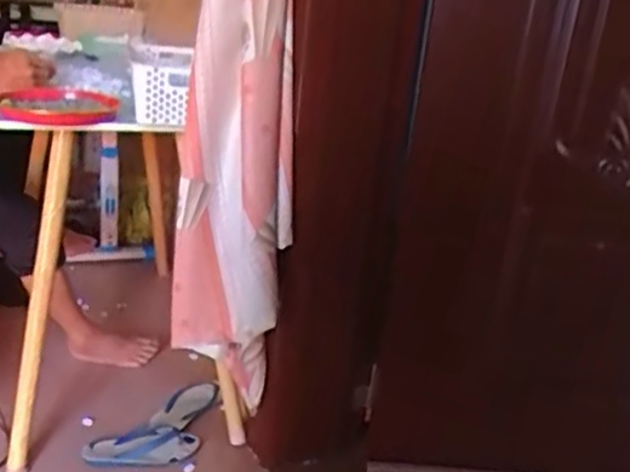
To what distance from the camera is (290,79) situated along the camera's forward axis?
47.59 inches

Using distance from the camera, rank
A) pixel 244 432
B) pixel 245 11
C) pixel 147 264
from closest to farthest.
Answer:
pixel 245 11
pixel 244 432
pixel 147 264

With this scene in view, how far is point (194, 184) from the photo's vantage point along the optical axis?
127.5 cm

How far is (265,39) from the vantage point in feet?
3.827

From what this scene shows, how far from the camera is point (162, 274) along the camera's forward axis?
2394 millimetres

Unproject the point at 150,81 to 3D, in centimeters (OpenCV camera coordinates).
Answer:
(-28.2, -26.5, 123.8)

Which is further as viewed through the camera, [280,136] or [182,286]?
[182,286]

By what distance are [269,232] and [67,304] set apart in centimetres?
72.5

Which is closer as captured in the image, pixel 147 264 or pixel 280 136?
pixel 280 136

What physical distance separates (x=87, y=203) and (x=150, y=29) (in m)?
0.628

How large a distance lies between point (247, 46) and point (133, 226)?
4.582 feet

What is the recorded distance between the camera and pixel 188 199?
1286 millimetres

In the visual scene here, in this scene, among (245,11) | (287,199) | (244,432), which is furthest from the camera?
(244,432)

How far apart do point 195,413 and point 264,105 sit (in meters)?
0.854

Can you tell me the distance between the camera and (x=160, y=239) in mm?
2321

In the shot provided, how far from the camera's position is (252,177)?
1.215 metres

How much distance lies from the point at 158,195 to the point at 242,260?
104.1 cm

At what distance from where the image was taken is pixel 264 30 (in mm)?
1161

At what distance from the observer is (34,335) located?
1445 millimetres

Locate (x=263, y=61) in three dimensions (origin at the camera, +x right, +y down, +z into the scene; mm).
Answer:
(-84, -285, 1171)

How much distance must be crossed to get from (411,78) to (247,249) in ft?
1.374

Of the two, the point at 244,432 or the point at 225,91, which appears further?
the point at 244,432

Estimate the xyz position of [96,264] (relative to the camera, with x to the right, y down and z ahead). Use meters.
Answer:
(-0.728, 0.095, 2.401)
